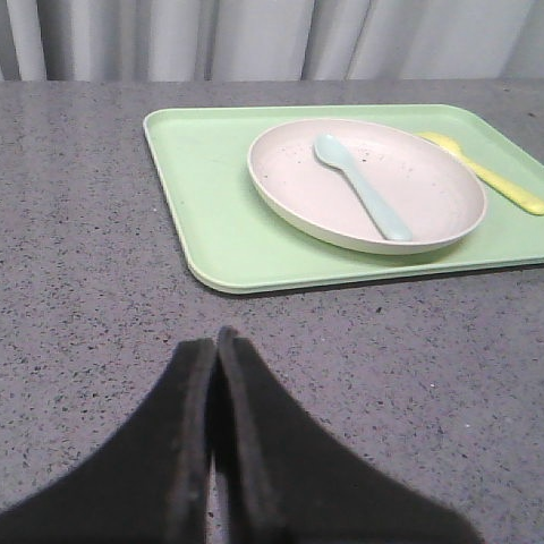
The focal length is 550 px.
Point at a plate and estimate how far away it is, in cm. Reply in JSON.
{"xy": [438, 197], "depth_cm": 48.7}
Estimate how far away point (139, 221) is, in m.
0.433
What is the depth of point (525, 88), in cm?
73.8
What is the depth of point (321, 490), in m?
0.065
